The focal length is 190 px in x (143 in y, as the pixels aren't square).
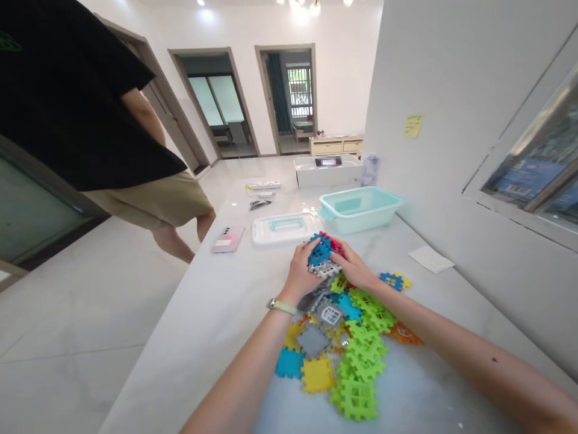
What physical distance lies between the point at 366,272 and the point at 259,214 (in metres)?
0.538

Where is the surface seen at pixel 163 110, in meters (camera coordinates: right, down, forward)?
(-1.668, -1.893, 2.720)

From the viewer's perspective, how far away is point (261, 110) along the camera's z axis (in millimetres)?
3420

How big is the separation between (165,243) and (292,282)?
1115mm

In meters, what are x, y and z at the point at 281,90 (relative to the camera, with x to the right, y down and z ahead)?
(-0.203, -5.017, 5.615)

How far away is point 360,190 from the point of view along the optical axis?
2.099ft

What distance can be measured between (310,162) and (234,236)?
68.8cm

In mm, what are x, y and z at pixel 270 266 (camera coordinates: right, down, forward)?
(-48, 183, 529)

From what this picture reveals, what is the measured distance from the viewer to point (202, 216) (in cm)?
122.9

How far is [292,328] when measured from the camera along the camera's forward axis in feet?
1.220

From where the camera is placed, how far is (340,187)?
1035 mm

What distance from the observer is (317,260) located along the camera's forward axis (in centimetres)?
38.5

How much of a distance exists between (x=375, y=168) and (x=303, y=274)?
27.32 inches

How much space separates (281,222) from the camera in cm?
70.5

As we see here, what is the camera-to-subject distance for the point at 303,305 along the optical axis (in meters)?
0.419

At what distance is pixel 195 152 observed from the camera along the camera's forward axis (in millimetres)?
3519
